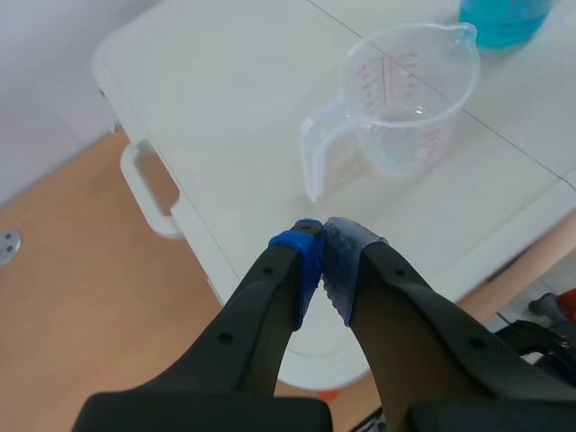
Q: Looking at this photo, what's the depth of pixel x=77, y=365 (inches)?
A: 20.5 inches.
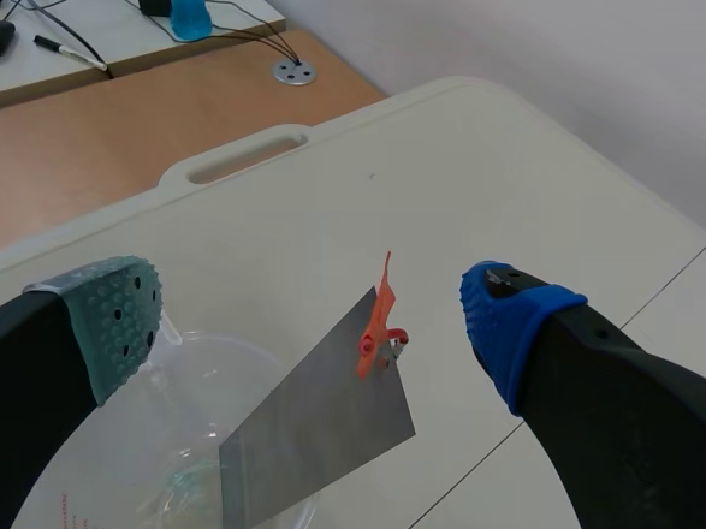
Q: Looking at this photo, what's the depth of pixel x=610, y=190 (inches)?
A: 15.4 inches.
